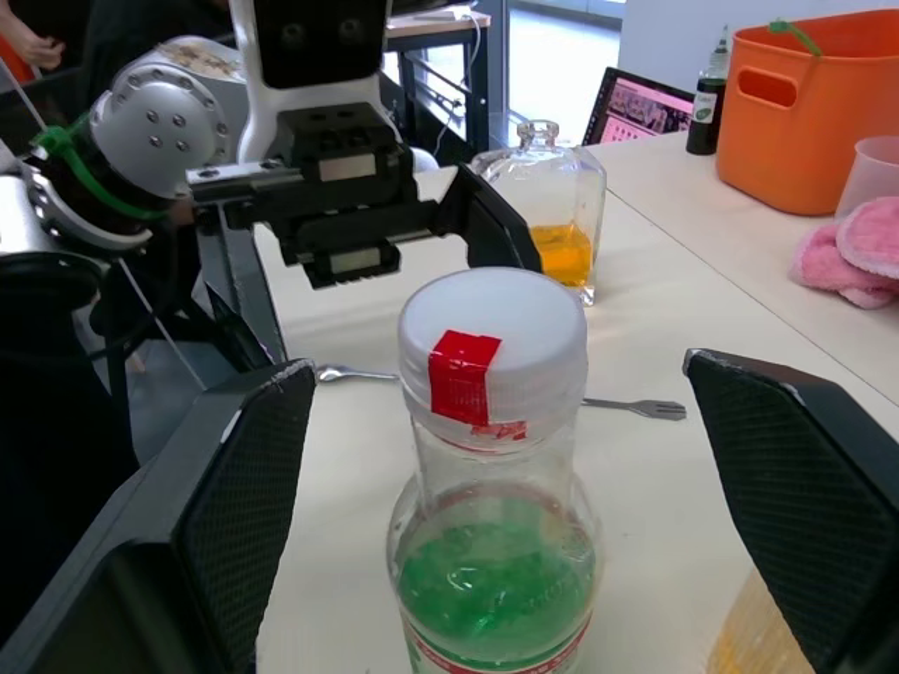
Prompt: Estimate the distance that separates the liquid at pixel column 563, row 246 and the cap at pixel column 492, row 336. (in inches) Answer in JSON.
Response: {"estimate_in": 13.2}

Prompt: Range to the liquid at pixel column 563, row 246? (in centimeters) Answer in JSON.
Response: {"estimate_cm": 41.2}

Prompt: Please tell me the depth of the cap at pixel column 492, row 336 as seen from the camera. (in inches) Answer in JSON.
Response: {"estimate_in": 3.6}

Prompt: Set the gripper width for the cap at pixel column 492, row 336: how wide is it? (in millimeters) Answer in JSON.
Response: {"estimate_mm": 31}

